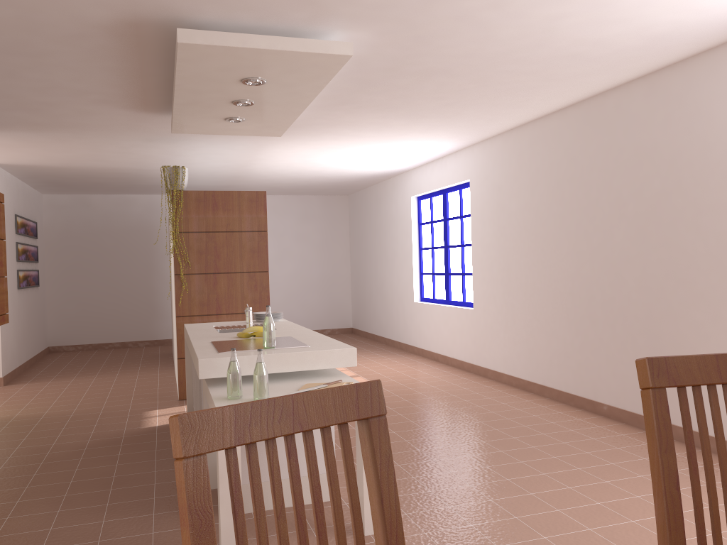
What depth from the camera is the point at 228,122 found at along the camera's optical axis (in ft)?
15.8

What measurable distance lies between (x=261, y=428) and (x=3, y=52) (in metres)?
3.57

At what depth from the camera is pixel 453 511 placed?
3.14 m

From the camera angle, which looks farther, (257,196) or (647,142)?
(257,196)

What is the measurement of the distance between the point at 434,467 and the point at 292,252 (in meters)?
7.63

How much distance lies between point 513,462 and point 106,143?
15.7 feet

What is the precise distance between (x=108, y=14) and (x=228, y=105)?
1284 millimetres

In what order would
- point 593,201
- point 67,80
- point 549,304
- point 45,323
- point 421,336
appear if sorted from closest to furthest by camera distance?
point 67,80 < point 593,201 < point 549,304 < point 421,336 < point 45,323

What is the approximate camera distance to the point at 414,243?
857cm

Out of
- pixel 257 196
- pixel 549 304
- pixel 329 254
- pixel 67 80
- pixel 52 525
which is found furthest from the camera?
pixel 329 254

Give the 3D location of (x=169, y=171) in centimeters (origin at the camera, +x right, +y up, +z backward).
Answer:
(-183, 95, -592)

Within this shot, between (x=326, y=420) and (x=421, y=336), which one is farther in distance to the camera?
(x=421, y=336)

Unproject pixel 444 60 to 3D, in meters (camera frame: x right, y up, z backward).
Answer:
(0.50, 1.32, -3.93)

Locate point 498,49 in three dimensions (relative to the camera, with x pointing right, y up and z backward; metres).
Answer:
(0.80, 1.33, -3.75)

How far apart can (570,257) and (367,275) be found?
5.49 metres

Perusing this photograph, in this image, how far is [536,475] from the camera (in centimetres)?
362

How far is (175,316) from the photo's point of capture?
645cm

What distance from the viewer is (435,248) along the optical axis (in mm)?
8082

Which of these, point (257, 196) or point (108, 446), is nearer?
point (108, 446)

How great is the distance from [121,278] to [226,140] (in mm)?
5014

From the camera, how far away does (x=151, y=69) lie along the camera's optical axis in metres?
3.93

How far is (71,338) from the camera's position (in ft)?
32.9

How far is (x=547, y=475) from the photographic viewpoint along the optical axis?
3617 millimetres
